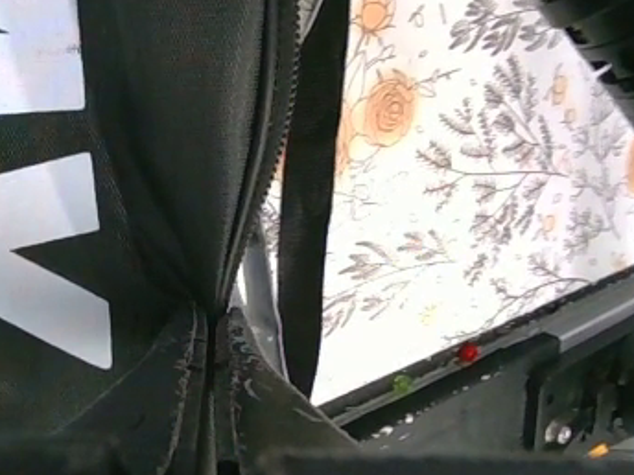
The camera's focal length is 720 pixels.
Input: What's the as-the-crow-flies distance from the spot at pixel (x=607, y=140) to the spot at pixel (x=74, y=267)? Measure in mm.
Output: 326 mm.
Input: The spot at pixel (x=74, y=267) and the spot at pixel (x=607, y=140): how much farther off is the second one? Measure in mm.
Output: 240 mm.
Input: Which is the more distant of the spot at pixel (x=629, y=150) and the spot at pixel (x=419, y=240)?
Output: The spot at pixel (x=629, y=150).
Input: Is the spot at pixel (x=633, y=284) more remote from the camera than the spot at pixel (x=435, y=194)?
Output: Yep.
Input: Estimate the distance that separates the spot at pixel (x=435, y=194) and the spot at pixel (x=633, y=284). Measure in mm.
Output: 210 mm.
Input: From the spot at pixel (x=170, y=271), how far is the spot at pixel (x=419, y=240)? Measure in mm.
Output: 174 mm.
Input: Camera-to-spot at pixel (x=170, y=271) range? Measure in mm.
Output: 158 mm.
